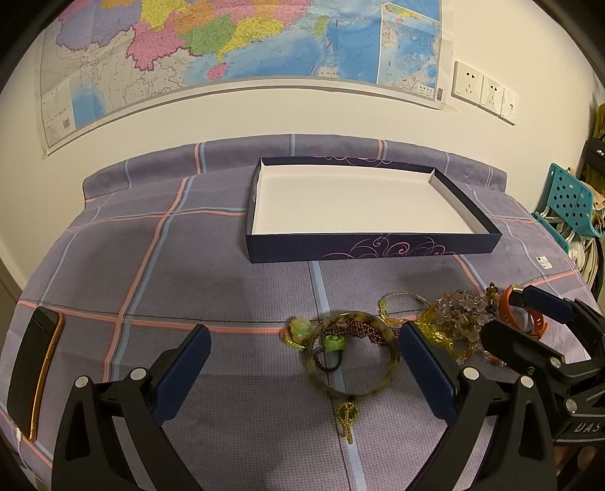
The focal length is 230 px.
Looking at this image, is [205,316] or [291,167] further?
[291,167]

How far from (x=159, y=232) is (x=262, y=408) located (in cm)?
21.9

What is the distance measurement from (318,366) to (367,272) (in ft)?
0.33

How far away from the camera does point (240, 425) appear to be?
4.29 inches

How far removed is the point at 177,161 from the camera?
0.35m

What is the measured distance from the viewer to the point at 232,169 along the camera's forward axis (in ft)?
1.16

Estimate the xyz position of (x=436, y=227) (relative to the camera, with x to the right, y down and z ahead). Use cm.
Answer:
(16.9, -4.3, 25.7)

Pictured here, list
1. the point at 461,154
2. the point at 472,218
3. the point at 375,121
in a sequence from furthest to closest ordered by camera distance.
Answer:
1. the point at 461,154
2. the point at 375,121
3. the point at 472,218

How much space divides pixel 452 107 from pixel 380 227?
0.38 m

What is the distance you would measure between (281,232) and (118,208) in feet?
0.89

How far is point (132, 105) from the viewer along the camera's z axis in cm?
27.4

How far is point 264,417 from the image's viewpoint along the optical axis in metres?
0.11

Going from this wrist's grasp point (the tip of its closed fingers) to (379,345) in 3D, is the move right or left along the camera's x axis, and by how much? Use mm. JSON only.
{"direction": "right", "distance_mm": 55}

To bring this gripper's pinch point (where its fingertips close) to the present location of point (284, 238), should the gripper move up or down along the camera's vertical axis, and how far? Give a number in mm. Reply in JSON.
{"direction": "up", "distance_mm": 54}

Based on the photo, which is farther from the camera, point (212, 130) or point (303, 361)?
point (212, 130)

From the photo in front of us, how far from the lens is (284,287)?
188mm

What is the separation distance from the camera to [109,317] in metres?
0.15

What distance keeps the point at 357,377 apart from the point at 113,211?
0.39 metres

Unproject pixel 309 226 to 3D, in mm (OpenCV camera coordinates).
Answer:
(7, -37, 245)

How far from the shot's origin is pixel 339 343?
0.14 metres

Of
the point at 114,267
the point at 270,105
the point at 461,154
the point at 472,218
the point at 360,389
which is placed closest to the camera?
the point at 360,389

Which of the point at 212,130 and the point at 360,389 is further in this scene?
the point at 212,130

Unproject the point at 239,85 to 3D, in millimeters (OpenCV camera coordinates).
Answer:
(-108, -301, 301)

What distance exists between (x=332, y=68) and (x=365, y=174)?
204 mm

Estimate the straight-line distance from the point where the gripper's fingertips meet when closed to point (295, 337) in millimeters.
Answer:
26

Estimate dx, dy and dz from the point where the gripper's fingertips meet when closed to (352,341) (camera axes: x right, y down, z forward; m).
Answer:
(0.035, 0.022, 0.024)

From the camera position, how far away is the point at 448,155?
401mm
